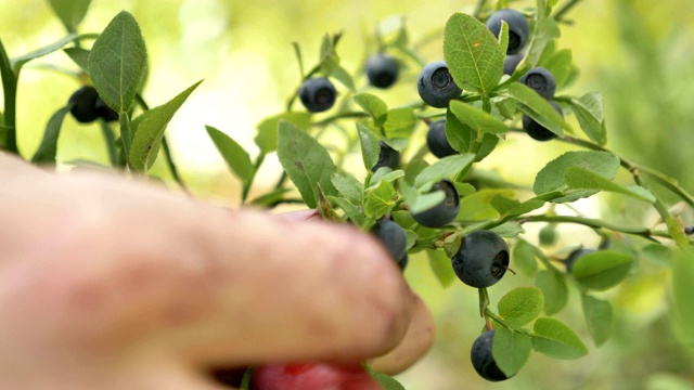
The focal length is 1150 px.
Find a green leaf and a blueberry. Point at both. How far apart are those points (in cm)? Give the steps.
Green leaf: at (118, 62), depth ≈ 18.4 cm
Blueberry: at (482, 259), depth ≈ 18.3 cm
Offset across the image ≈ 6.6 cm
Depth offset = 18.4 - 18.3 = 0.1 cm
Total distance = √(offset across the image² + depth offset²) = √(6.6² + 0.1²) = 6.6 cm
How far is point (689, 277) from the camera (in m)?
0.153
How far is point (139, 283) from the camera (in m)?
0.137
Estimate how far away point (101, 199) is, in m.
0.140
